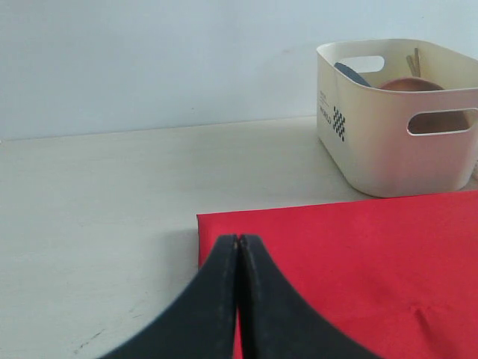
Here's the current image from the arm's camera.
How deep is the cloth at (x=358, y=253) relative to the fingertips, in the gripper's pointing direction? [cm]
The cloth at (x=358, y=253): 21.1 cm.

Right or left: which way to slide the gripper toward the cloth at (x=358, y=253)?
My answer: right.

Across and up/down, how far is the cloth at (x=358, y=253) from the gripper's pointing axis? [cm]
Shift 11.8 cm to the right and 14.1 cm down.

